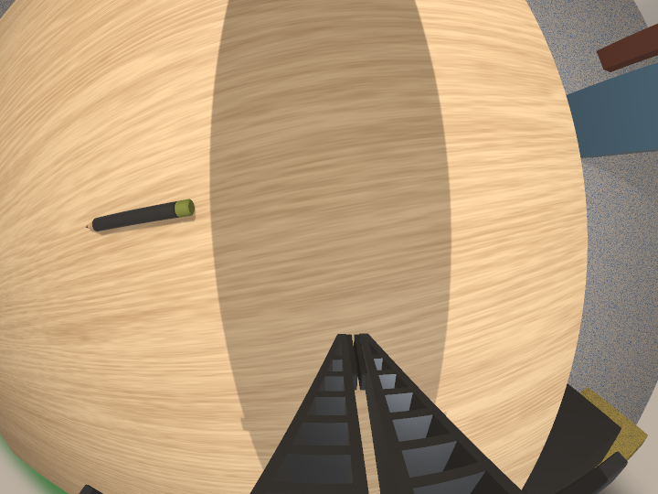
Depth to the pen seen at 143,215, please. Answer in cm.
About 13.3 centimetres.

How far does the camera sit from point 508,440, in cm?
About 18.2 centimetres.

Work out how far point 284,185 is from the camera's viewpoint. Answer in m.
About 0.143 metres.

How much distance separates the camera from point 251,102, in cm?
About 13.5 centimetres.

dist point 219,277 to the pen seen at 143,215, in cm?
About 6.1 centimetres.

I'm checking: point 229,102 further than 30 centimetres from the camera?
No.

